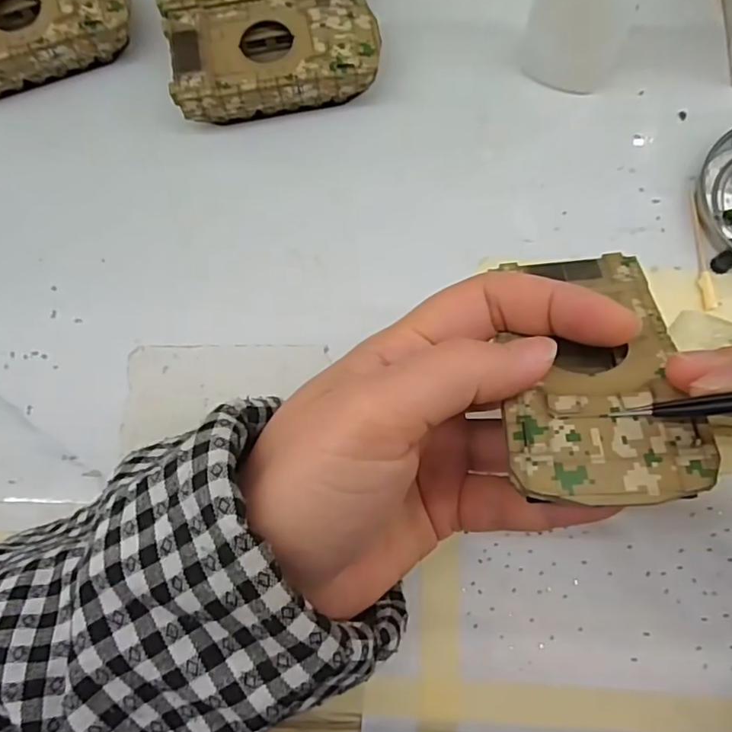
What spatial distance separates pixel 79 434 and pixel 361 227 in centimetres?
15.8

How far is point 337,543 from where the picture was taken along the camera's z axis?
13.9 centimetres

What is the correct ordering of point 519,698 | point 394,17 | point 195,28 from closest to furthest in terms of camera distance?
point 519,698 < point 195,28 < point 394,17

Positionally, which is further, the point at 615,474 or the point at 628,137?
the point at 628,137

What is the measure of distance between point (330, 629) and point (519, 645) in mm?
117

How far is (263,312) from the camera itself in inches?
10.35

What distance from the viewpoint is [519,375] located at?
14.8 centimetres

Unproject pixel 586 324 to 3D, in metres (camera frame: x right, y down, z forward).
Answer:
(0.062, -0.011, 0.158)

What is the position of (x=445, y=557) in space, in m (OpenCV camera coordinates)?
(0.033, 0.080, 0.224)

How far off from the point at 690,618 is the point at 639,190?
0.191 metres

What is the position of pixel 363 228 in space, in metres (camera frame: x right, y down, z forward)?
(-0.001, -0.064, 0.275)

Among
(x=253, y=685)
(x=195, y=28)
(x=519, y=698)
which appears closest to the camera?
(x=253, y=685)

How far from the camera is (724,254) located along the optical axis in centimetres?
25.2

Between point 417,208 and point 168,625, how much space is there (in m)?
0.213

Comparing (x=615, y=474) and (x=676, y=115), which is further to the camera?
(x=676, y=115)

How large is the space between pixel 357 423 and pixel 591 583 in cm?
14.6

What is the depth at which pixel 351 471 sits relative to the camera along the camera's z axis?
5.30 inches

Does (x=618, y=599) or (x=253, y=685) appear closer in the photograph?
(x=253, y=685)

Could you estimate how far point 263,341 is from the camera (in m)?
0.258

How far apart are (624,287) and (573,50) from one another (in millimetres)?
146

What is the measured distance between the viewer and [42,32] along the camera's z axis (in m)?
0.283

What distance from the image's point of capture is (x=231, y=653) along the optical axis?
0.428ft

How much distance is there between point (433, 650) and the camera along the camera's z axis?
21.3 cm
